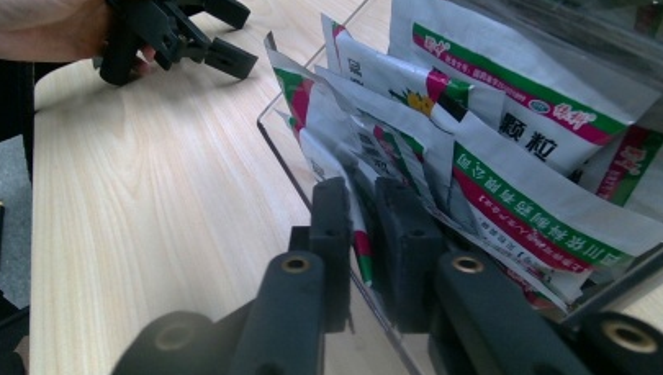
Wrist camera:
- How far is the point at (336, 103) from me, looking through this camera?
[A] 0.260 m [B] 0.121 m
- [B]
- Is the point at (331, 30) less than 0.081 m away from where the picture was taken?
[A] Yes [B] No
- [B]
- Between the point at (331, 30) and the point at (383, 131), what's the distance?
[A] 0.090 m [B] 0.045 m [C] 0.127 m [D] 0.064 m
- [B]
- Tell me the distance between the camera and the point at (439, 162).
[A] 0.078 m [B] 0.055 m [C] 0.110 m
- [C]
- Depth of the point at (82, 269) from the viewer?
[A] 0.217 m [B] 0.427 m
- [A]
